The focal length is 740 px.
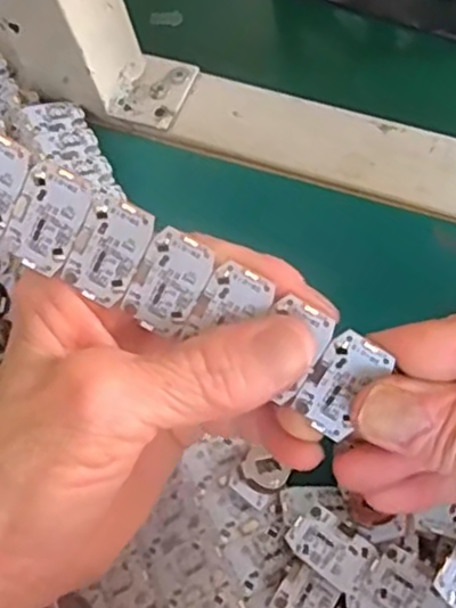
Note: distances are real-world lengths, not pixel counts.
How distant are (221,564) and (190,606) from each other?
0.017 m

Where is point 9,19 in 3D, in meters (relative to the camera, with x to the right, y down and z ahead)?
(-0.094, -0.123, 0.316)

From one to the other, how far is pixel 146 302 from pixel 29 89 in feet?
0.693

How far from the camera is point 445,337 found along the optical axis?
0.590 ft

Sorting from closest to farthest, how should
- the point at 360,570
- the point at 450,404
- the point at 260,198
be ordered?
the point at 450,404 → the point at 360,570 → the point at 260,198

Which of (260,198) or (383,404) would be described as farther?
(260,198)

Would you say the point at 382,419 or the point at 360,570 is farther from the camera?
the point at 360,570

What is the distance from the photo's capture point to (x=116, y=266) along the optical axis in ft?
0.649

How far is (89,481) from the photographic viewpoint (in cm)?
18.5

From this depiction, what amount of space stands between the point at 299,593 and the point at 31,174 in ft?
0.512

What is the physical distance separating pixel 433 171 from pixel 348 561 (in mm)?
169

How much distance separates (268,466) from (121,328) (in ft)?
0.299

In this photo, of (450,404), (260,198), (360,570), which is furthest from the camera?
(260,198)

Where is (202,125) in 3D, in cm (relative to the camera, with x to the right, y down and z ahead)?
(-1.2, -8.5, 34.7)

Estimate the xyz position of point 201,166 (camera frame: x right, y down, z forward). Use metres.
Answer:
(-0.012, -0.064, 0.342)

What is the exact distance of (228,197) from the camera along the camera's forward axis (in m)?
0.331

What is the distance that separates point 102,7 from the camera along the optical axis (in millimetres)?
321

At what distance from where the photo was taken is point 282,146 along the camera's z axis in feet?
1.104

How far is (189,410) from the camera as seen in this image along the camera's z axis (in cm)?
18.6

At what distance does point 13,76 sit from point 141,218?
21.5cm

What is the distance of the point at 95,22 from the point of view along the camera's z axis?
321mm

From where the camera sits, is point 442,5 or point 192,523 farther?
point 442,5

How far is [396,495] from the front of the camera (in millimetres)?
201
